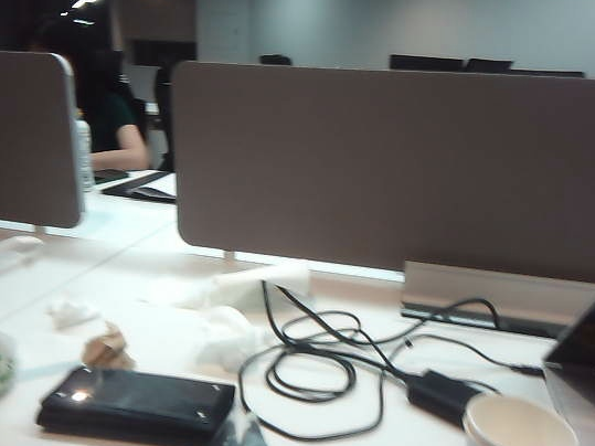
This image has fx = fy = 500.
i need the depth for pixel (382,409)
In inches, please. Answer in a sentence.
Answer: In this image, the depth of pixel (382,409) is roughly 20.7 in.
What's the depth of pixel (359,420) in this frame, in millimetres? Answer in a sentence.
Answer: The distance from the camera to pixel (359,420) is 510 mm.
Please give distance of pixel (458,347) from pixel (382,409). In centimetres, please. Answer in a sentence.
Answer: The distance separating pixel (458,347) and pixel (382,409) is roughly 18.8 cm.
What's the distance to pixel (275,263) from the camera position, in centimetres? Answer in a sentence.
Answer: The camera sees pixel (275,263) at a depth of 92.2 cm.
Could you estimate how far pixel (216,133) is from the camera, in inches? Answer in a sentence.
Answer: In camera coordinates, pixel (216,133) has a depth of 34.1 in.
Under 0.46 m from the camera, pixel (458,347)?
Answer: No.
